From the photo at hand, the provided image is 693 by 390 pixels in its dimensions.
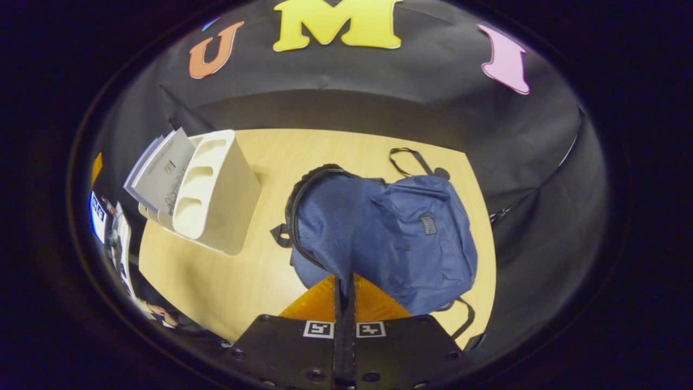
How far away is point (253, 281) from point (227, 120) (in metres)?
0.722

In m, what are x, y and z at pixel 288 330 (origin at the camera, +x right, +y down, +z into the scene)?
(-0.026, 0.065, 0.064)

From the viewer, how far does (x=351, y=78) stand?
37.2 cm

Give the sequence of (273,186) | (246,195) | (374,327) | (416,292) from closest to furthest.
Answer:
(374,327) < (416,292) < (246,195) < (273,186)

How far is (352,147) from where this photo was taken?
53.8 centimetres

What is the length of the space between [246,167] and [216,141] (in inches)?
4.17

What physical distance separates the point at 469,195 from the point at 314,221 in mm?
500

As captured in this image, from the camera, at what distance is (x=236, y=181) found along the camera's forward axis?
328 millimetres

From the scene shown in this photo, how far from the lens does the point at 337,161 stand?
1.652 ft

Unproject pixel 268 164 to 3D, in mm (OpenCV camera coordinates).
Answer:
(-236, -168, 510)

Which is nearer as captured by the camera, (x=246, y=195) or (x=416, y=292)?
(x=416, y=292)

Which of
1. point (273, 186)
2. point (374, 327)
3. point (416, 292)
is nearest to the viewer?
point (374, 327)

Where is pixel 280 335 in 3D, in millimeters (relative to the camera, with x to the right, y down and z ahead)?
(-29, 65, 59)

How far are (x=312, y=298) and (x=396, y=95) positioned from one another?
556mm

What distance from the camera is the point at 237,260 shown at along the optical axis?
0.355 m

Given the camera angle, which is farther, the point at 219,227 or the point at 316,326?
the point at 219,227

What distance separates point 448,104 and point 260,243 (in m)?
0.675

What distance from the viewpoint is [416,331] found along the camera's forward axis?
2.38 inches

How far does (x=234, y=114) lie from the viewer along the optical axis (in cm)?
51.8

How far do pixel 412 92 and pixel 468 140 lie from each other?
0.923 feet

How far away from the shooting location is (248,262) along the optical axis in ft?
1.164

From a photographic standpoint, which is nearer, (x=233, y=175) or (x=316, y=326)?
(x=316, y=326)

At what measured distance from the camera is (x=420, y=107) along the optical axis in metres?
0.411
